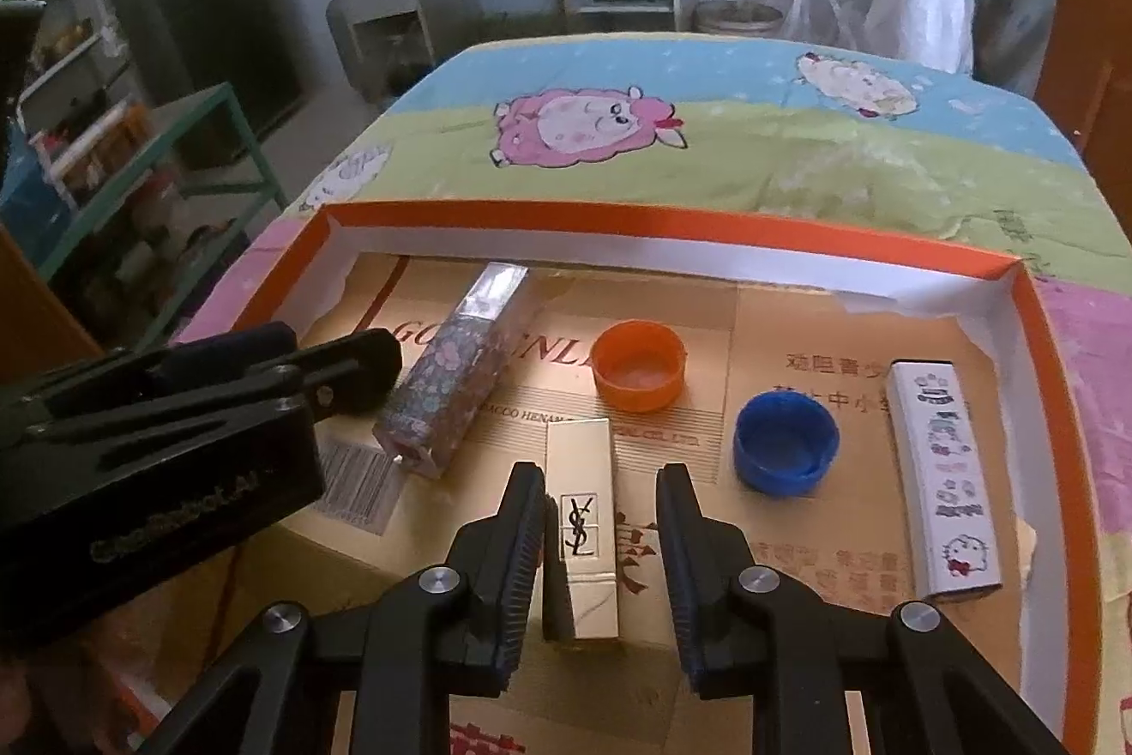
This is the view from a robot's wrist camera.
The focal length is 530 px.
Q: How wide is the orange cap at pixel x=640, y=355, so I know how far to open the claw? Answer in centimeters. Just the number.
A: 3.0
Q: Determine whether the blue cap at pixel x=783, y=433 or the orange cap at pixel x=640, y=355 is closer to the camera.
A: blue cap
